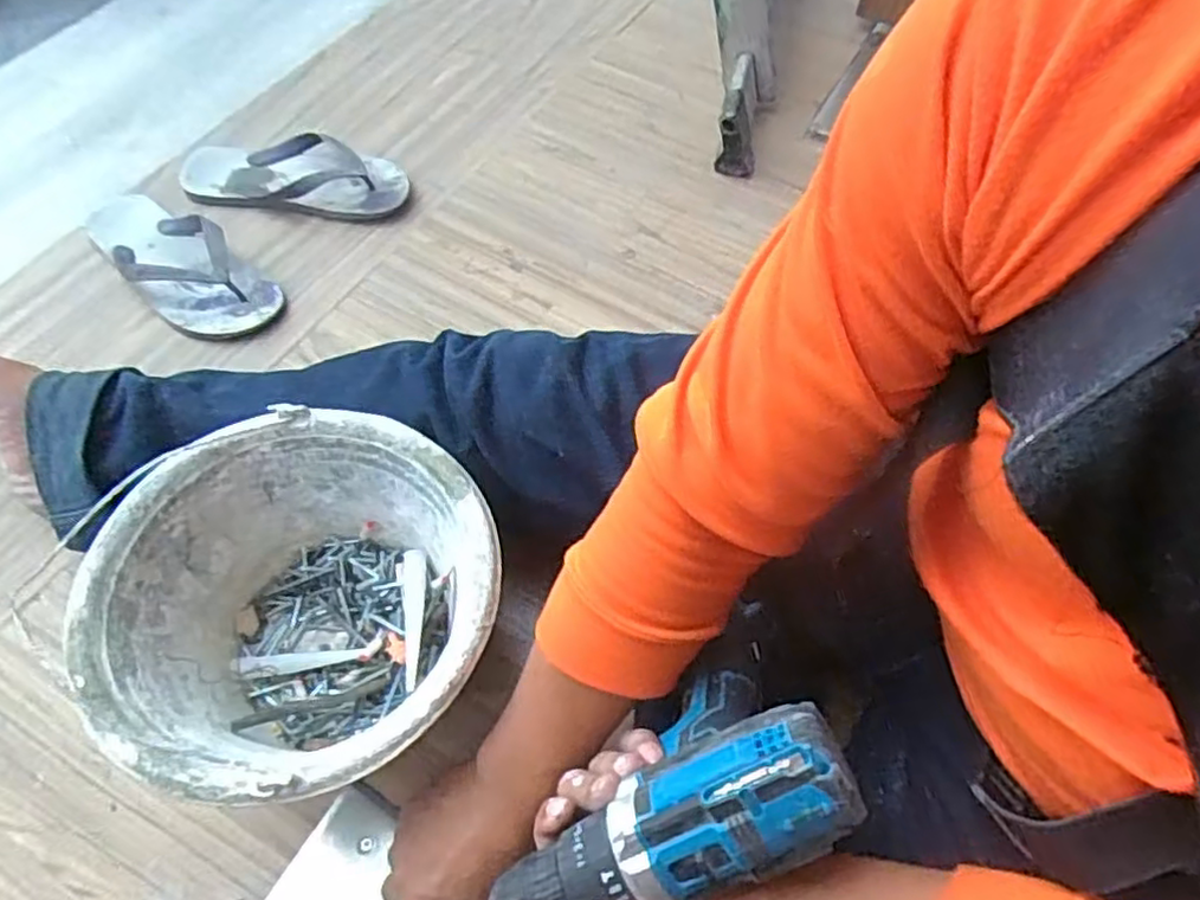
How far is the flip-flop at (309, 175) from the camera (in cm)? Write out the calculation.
Opposite edges: (183, 162), (410, 188)
Real size ≈ 25.5 cm
Apparent size = √((410 − 183)² + (188 − 162)²) = 228 px
Focal length ≈ 760 px
Depth = focal length × real size ÷ apparent size = 760 × 25.5 ÷ 228 = 85.0 cm
